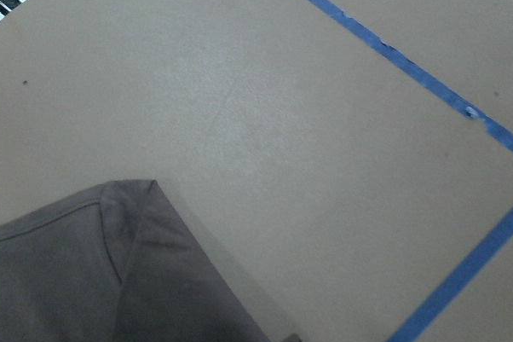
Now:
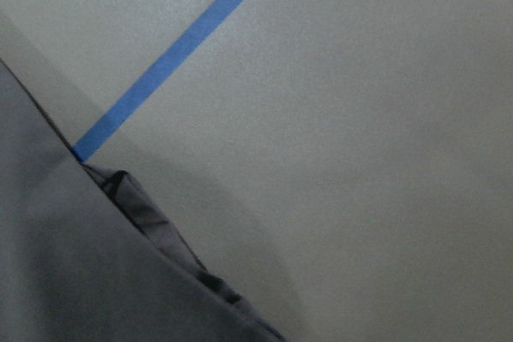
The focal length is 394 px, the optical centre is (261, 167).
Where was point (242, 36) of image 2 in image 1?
[477, 306]
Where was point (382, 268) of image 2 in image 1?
out of view
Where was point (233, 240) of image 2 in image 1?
out of view
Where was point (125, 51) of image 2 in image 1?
[371, 307]
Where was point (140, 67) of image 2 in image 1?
[387, 324]
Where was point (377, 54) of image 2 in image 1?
out of view
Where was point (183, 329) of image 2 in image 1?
out of view
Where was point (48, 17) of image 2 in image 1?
[295, 266]
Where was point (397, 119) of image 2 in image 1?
out of view
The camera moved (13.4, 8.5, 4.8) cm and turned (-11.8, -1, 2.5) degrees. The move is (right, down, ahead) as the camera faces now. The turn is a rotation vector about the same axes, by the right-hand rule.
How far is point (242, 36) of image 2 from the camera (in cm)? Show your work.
Match in image 1: (477, 306)
Lens distortion: small
Corrected for the turn = (477, 306) rotated by (11.8, 1, -2.5) degrees = (480, 212)
Disparity in x = 480 - 242 = 238 px
Pixels from centre = 480 - 261 = 219 px
Depth = (focal length * move right - pixels from centre * move ahead) / disparity = (394 * 13.4 - 219 * 4.8) / 238 = (5279.6 - 1051.2) / 238 = 4228.4 / 238 = 17.8 cm
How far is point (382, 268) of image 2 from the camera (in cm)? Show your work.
Match in image 1: out of view, so can't triangulate
Estimated depth ≈ 15.3 cm
